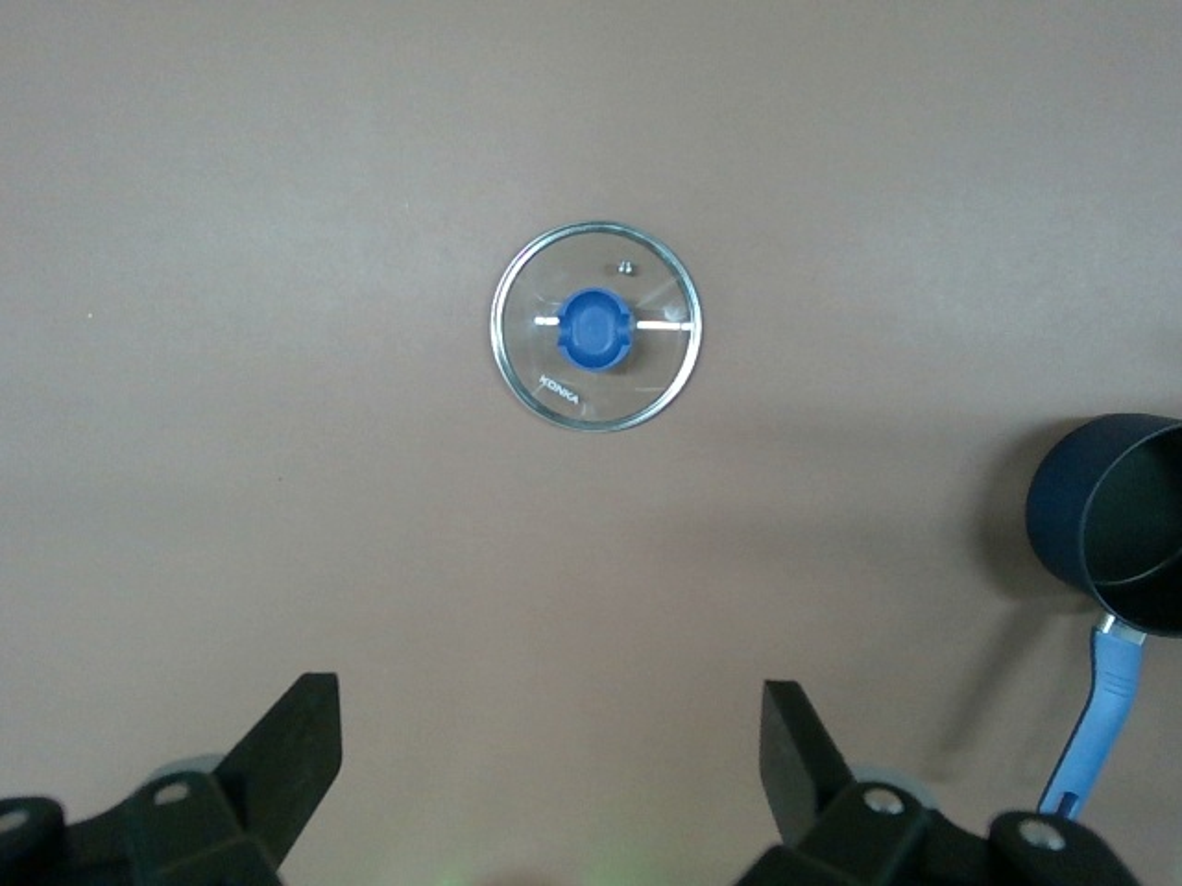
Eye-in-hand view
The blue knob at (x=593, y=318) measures 5.3 centimeters across.
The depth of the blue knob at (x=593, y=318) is 53.6 centimeters.
